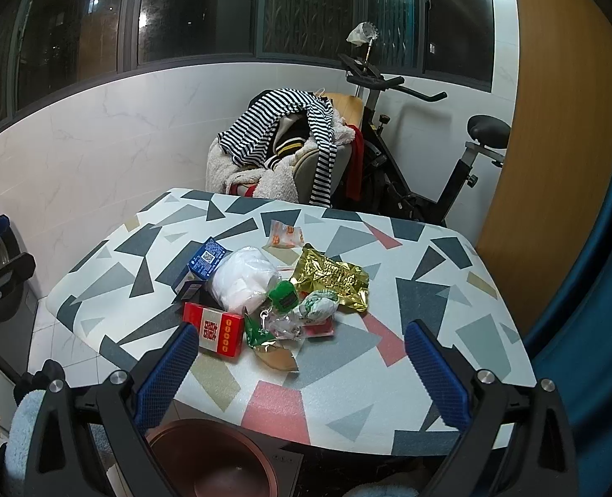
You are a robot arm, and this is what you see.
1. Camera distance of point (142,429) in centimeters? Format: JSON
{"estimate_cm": 5.3}
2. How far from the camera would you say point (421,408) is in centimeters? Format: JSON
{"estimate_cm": 25.7}
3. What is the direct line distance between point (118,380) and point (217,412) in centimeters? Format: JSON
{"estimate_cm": 25.8}
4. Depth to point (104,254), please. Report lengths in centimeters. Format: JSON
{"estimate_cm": 48.6}
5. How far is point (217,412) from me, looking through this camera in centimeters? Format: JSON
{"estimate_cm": 25.7}
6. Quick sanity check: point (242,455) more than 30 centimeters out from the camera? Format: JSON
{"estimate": true}
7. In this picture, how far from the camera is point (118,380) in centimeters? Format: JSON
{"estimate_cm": 6.0}
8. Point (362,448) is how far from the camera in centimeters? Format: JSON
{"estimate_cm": 22.3}
